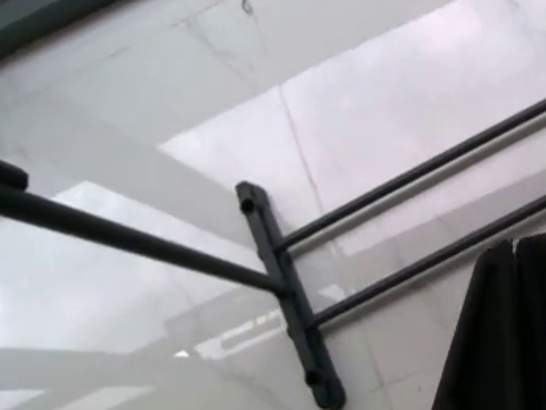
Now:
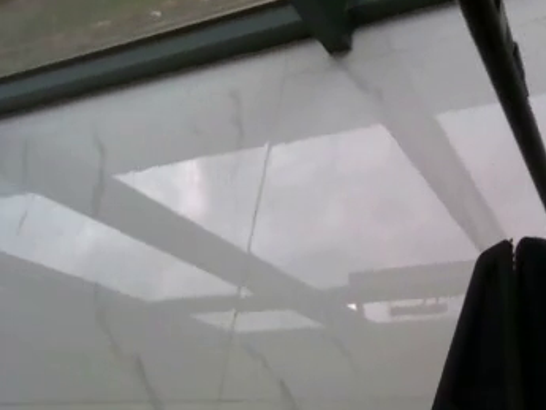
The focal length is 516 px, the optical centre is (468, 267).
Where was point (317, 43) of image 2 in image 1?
out of view
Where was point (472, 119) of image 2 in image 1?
[140, 155]
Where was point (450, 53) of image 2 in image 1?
[95, 86]
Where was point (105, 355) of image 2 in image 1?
out of view
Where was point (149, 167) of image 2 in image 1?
out of view
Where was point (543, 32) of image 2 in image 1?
[186, 38]
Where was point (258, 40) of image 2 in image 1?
out of view
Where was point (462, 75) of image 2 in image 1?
[116, 108]
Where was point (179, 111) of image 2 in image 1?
out of view
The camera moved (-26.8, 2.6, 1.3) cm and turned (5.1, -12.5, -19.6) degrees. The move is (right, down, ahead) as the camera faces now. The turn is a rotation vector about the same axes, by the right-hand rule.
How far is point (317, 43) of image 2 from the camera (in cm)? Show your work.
In image 1: out of view, so can't triangulate
Depth ~ 107.4 cm
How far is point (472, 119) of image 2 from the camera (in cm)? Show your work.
In image 1: (140, 155)
Lens distortion: small
With the camera's turn undone = (140, 155) rotated by (-5.1, 12.5, 19.6) degrees = (325, 136)
Shift in x = 325 - 472 = -147 px
Pixels from centre = 325 - 468 = -143 px
Depth = (focal length * move right - pixels from centre * move ahead) / shift = (516 * (-26.8) - (-143) * 1.3) / (-147) = (-13828.8 - (-185.9)) / (-147) = -13642.9 / (-147) = 92.8 cm
